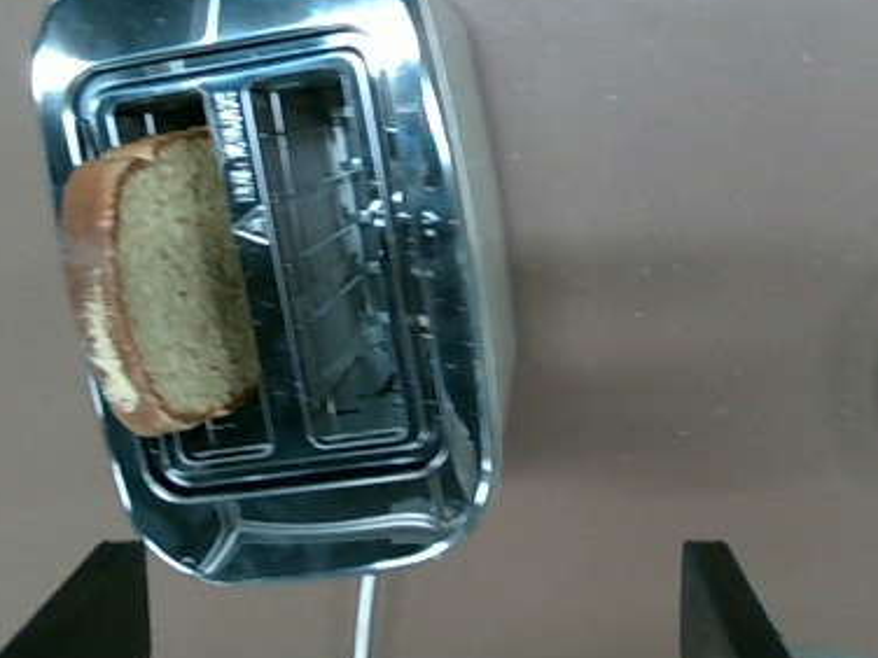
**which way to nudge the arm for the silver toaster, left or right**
Left for the silver toaster.

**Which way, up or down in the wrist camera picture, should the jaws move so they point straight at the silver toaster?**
Shift up.

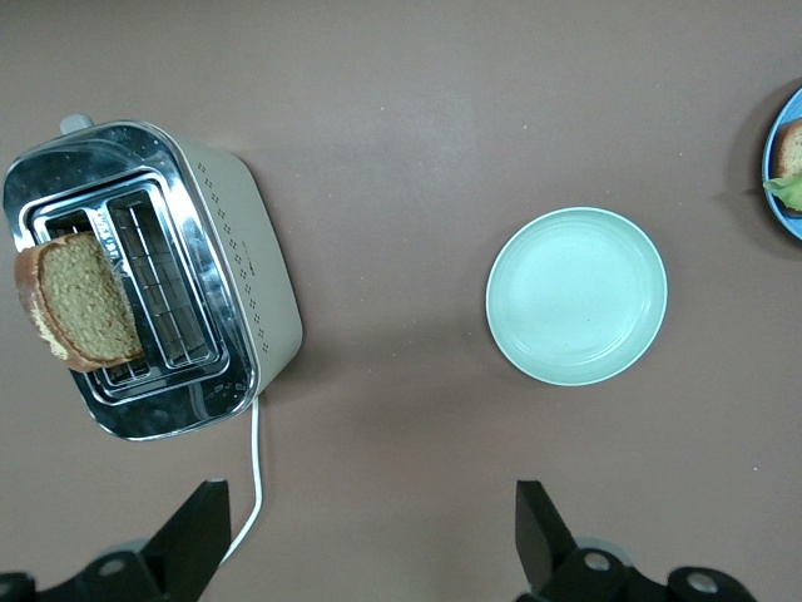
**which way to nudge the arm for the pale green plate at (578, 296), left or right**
Right for the pale green plate.

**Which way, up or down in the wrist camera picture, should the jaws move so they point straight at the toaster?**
Shift up.

